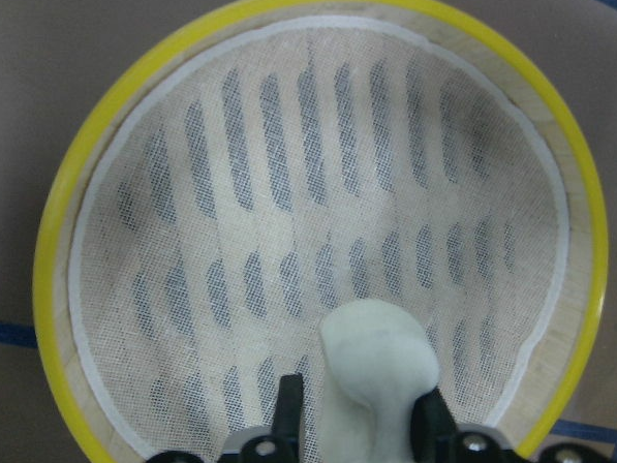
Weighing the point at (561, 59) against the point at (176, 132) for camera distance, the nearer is the point at (176, 132).
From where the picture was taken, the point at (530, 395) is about 22.0 cm away.
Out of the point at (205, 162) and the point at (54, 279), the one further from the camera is the point at (205, 162).
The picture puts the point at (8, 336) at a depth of 21.5 cm.
